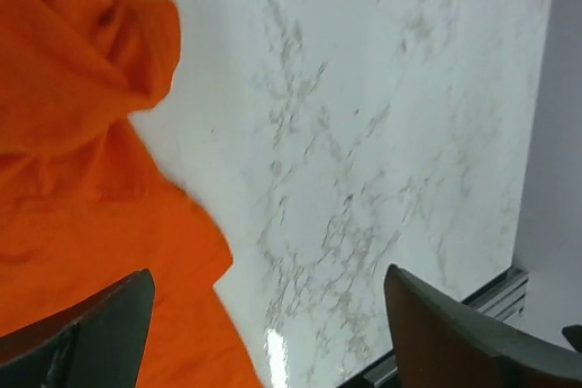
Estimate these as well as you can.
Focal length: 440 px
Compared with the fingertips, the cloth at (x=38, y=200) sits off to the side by 12.8 cm to the left.
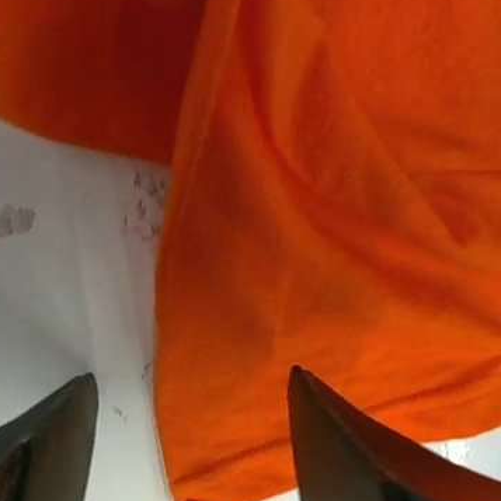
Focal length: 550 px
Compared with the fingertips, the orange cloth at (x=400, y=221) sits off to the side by 5.6 cm to the right.
